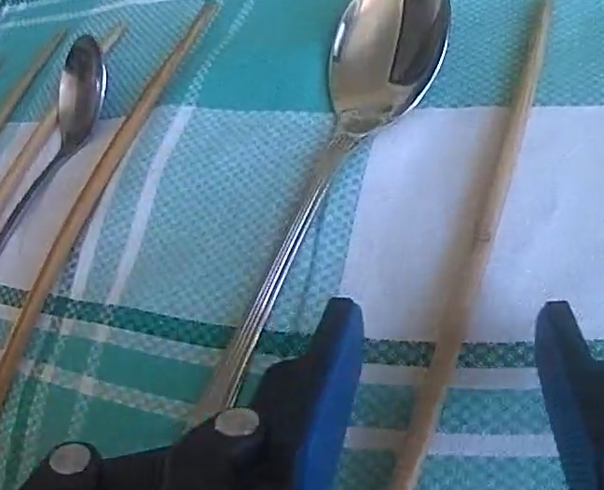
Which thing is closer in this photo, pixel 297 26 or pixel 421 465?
pixel 421 465

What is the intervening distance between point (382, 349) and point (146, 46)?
0.170 m

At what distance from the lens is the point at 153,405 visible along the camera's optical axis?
5.92 inches

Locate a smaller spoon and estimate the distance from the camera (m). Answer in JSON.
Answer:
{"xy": [75, 96], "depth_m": 0.207}

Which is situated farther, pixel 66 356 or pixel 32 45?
pixel 32 45

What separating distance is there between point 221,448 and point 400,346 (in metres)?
0.070

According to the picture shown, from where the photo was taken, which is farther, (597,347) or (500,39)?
(500,39)

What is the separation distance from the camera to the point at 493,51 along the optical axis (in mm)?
175

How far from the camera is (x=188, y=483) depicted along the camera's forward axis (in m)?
0.073

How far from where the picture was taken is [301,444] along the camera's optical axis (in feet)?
0.267

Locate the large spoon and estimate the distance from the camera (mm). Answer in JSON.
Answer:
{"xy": [382, 75], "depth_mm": 168}

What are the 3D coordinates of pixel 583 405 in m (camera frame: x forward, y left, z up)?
(0.078, -0.041, -0.026)

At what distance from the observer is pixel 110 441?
0.149 meters

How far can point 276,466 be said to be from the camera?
79mm

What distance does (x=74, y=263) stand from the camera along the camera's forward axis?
0.182 m

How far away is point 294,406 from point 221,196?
0.332ft

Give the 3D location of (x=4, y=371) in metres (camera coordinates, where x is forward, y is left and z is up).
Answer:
(0.169, 0.100, -0.044)

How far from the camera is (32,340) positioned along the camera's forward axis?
17.3 cm

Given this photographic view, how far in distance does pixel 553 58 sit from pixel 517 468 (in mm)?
129
